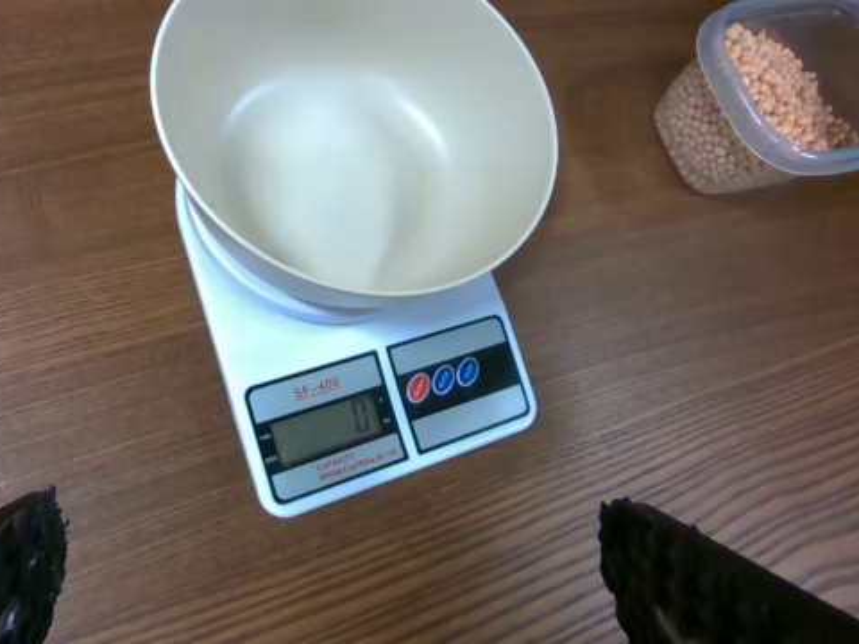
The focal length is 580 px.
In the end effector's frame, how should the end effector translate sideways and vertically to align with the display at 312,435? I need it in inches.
You'd move 0.6 inches to the left and 3.7 inches down.
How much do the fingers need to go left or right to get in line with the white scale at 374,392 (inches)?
It comes to 0.6 inches to the right.
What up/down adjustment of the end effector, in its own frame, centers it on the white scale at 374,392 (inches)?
Go 3.2 inches down.
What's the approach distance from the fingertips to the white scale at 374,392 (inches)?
The white scale at 374,392 is 6.6 inches ahead.
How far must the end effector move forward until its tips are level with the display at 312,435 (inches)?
5.9 inches along the approach axis.
